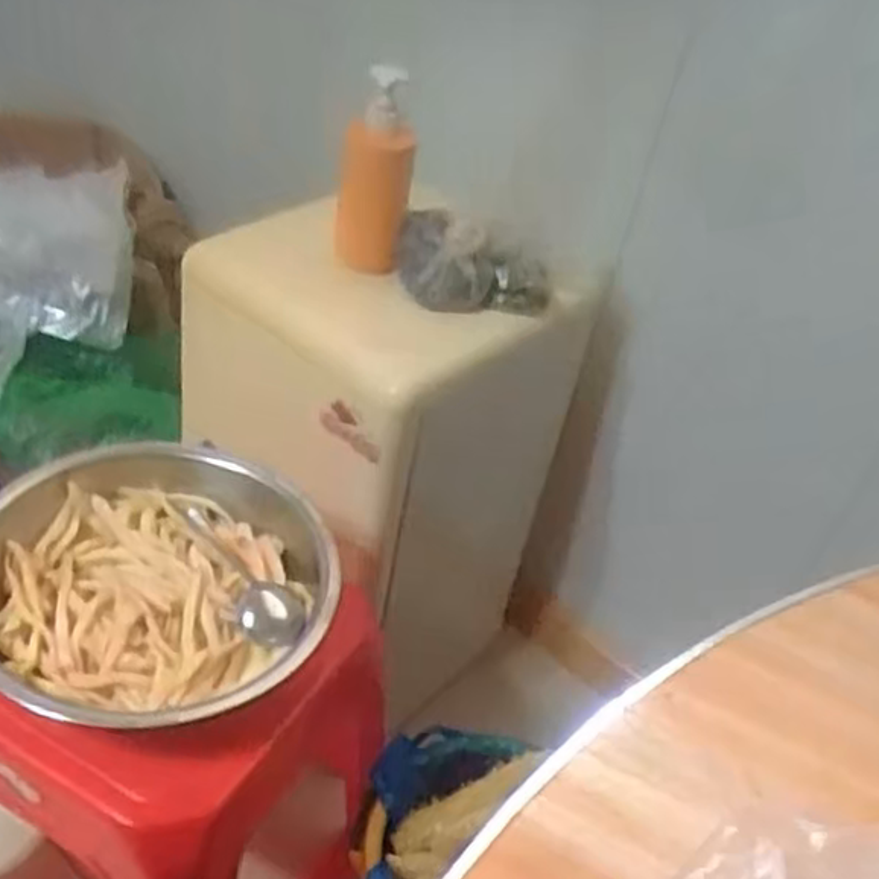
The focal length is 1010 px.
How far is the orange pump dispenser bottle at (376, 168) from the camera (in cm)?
97.4
